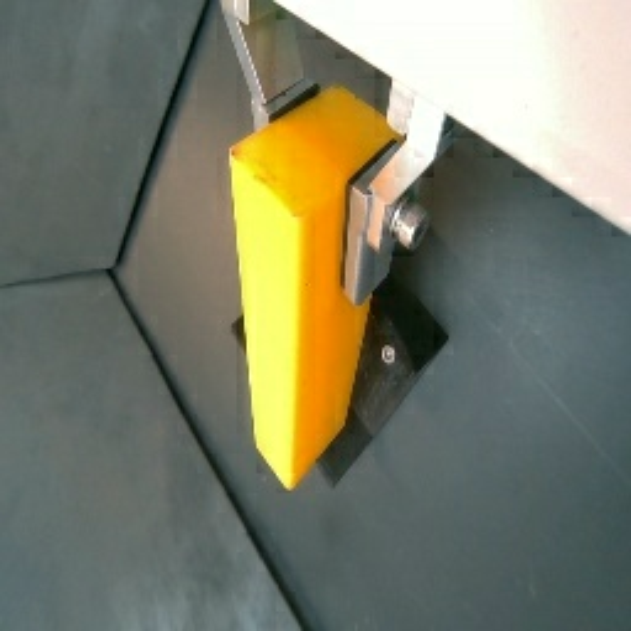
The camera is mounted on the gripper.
Prompt: Looking at this photo, what's the depth of the point at x=528, y=338?
Response: Looks like 22.8 cm.

Prompt: Check if the point at x=427, y=52 is closer to camera than the point at x=605, y=439.
Response: Yes

Prompt: How far from the camera would you say the point at x=131, y=353 is?
Response: Depth: 40.9 cm.

Prompt: How far is the point at x=33, y=412 from me, looking through this camera?
Response: It's about 38.6 cm away.

Prompt: Depth estimate for the point at x=242, y=136, please.
Response: Around 32.4 cm.

Prompt: I'd like the distance from the camera to the point at x=181, y=62.
Response: Looks like 34.2 cm.

Prompt: Between the point at x=181, y=62 and the point at x=528, y=338, how far is it?
Response: I get 32.6 cm.

